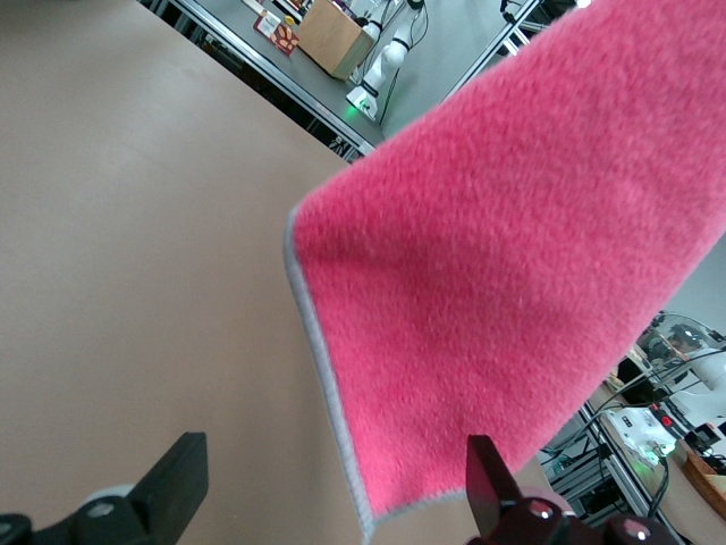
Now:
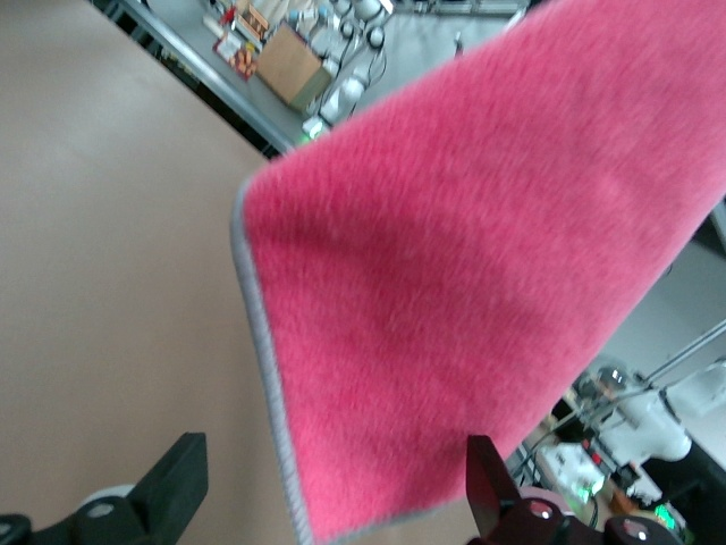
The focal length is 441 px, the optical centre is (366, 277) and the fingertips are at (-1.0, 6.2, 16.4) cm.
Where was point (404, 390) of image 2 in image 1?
[446, 383]
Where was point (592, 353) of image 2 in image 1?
[628, 343]
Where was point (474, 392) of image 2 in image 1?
[511, 383]
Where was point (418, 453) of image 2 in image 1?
[462, 438]
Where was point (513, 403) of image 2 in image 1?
[548, 393]
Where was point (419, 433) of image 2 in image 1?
[462, 420]
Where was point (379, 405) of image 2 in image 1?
[424, 397]
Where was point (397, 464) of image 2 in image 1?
[444, 448]
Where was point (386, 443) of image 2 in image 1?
[432, 429]
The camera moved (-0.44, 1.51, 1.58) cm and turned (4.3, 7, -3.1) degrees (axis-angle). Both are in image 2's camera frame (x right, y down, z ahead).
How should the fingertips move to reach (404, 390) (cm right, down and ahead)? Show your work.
Match in image 1: (446, 383)
Lens distortion: small
Without the rotation = (446, 383) rotated by (-4.3, -7, 3.1) degrees = (386, 420)
Parallax in y = 420 − 390 = 30 px
Pixels from centre = 420 − 277 = 143 px
Depth = (focal length × move down − pixels from centre × move ahead) / parallax = (441 × 1.51 − 143 × 1.58) / 30 = (665.91 − 225.94) / 30 = 439.97 / 30 = 14.7 cm
Right of the camera = (x − centre x) × depth / focal length = (404 − 366) × 14.7 / 441 = 1.3 cm
Down from the camera = (y − centre y) × depth / focal length = (390 − 277) × 14.7 / 441 = 3.8 cm
Offset = (right, down, depth) − fingertips = (1.3, 3.8, 14.7) − (-1.0, 6.2, 16.4) = (2.3, -2.4, -1.7) cm
Would closing now pinch that exact spot? no
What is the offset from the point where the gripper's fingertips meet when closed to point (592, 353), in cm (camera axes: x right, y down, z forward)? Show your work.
Match in image 1: (628, 343)
Lens distortion: small
Without the rotation = (628, 343) rotated by (-4.3, -7, 3.1) degrees = (558, 384)
Parallax in x = 558 − 592 = -34 px
Pixels from centre = 558 − 366 = 192 px
Depth = (focal length × move right − pixels from centre × move ahead) / parallax = (441 × (-0.44) − 192 × 1.58) / (-34) = (-194.04 − 303.36) / (-34) = -497.4 / (-34) = 14.6 cm
Right of the camera = (x − centre x) × depth / focal length = (592 − 366) × 14.6 / 441 = 7.5 cm
Down from the camera = (y − centre y) × depth / focal length = (353 − 277) × 14.6 / 441 = 2.5 cm
Offset = (right, down, depth) − fingertips = (7.5, 2.5, 14.6) − (-1.0, 6.2, 16.4) = (8.5, -3.7, -1.8) cm
Would closing now pinch that exact spot? no
